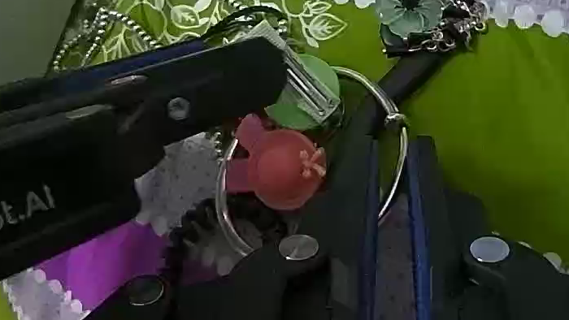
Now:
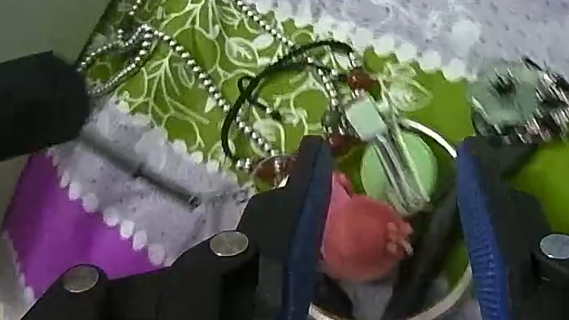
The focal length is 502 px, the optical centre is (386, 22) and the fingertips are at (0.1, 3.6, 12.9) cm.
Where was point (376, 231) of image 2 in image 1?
[290, 160]
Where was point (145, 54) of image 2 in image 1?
[104, 32]
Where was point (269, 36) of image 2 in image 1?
out of view
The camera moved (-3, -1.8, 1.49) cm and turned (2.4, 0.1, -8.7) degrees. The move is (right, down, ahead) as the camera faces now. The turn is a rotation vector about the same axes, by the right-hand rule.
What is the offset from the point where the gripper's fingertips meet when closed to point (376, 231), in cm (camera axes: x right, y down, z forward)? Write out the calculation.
Same point in image 1: (290, 160)
Lens distortion: significant, but it mostly cancels in the depth
Without the rotation = (290, 160) rotated by (-2.4, -0.1, 8.7) degrees = (266, 166)
Shift in x = 266 - 376 = -110 px
Pixels from centre = 266 - 386 = -120 px
Depth = (focal length * move right - pixels from centre * move ahead) / shift = (502 * (-3) - (-120) * 1.49) / (-110) = (-1506 - (-178.8)) / (-110) = -1327.2 / (-110) = 12.1 cm
Right of the camera ~ -0.3 cm
Down from the camera ~ 5.4 cm
Offset = (right, down, depth) - fingertips = (-0.3, 5.4, 12.1) - (0.1, 3.6, 12.9) = (-0.4, 1.8, -0.8) cm
Would the fingertips close on that exact spot? maybe
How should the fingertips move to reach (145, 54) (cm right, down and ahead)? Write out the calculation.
Same point in image 1: (104, 32)
Lens distortion: too large to triangulate
Depth by eye ~ 17.8 cm
Right of the camera ~ -9.3 cm
Down from the camera ~ 1.2 cm
Offset = (right, down, depth) - fingertips = (-9.3, 1.2, 17.8) - (0.1, 3.6, 12.9) = (-9.4, -2.4, 4.9) cm
Would the fingertips close on that exact spot? no
